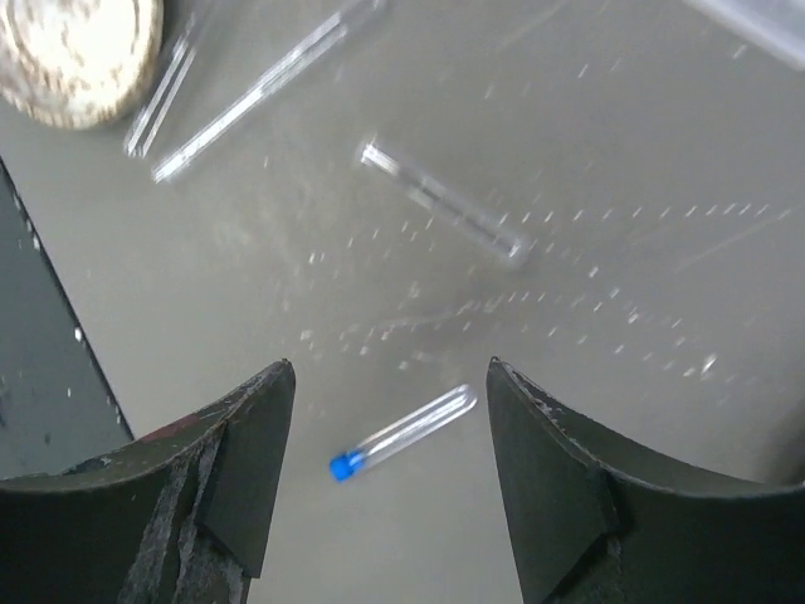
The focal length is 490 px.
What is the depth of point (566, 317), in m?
0.26
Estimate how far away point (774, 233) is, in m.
0.26
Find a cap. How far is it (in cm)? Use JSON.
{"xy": [347, 462], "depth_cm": 26.7}
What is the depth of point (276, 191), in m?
0.26
